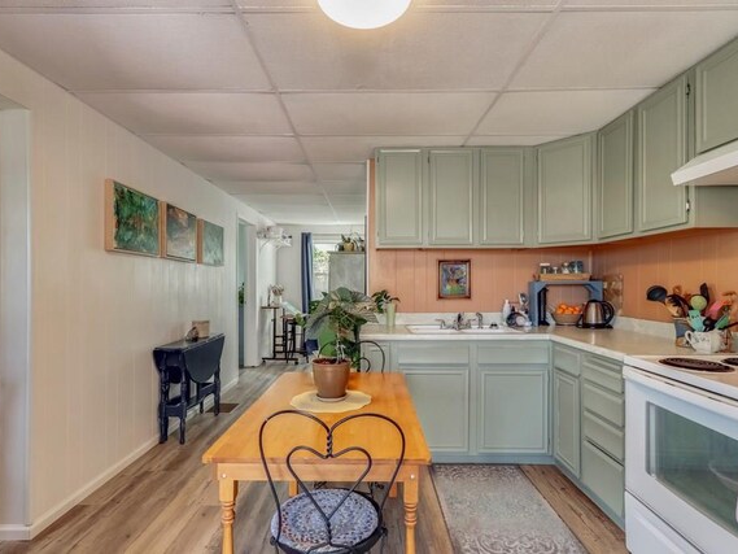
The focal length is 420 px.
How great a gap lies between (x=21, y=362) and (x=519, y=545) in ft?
8.34

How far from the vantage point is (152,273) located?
10.6 ft

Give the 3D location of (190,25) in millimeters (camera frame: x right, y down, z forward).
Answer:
(-714, -1005, 1674)

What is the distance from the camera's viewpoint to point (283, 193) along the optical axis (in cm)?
476

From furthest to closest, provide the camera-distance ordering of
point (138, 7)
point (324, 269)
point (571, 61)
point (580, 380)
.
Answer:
point (324, 269)
point (580, 380)
point (571, 61)
point (138, 7)

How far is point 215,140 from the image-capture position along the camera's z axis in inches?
119

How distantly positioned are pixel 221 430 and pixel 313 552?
103 inches

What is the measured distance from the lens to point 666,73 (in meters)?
2.05

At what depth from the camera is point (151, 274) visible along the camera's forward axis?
320cm

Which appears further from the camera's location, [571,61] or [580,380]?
[580,380]

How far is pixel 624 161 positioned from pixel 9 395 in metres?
3.58

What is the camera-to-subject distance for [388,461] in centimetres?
122

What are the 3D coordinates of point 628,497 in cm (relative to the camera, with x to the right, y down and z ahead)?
(118, 100, 187)

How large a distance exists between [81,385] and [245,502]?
1156 mm

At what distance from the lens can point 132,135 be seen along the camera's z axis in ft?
9.70

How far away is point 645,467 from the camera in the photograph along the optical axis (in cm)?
176

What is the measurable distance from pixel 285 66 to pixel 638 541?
2.66 metres

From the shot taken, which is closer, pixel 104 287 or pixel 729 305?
pixel 729 305

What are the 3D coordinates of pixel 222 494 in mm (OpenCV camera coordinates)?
(-443, 660, 1267)

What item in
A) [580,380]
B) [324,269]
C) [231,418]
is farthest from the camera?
[324,269]

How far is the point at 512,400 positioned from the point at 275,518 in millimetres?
1955

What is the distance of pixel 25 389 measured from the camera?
2042 mm

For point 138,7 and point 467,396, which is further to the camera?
point 467,396
